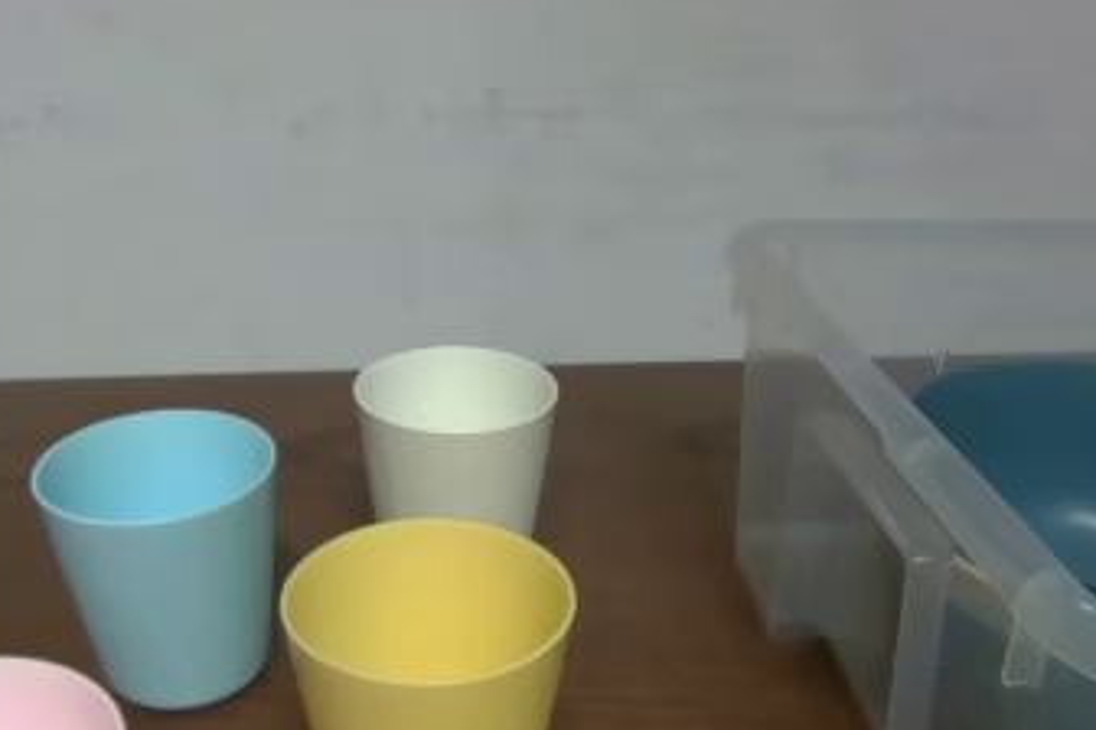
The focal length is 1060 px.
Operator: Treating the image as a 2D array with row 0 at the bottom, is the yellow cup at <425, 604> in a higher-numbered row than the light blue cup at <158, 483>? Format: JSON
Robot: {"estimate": "no"}
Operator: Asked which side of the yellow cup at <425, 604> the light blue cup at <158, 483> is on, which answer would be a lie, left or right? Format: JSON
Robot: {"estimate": "right"}
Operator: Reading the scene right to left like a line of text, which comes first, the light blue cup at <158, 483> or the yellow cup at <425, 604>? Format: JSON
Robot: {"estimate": "the yellow cup"}
